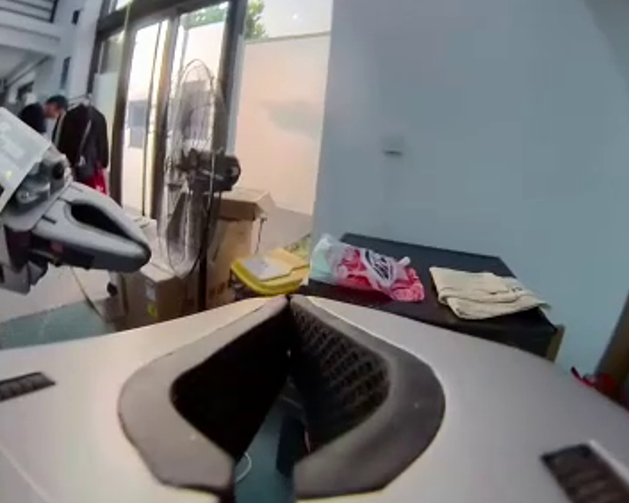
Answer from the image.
By my estimate, point column 539, row 234 is 1.07 m from the camera.
Relative to the camera, point column 164, row 81 sits at a depth of 1.95 m.
The additional distance from the camera to point column 84, row 13, beyond point column 318, row 98, is 0.26 m.
For point column 262, row 65 versus point column 88, row 163, the deeper object is point column 88, row 163.
The scene depth at point column 277, row 214 is 1.94 m.
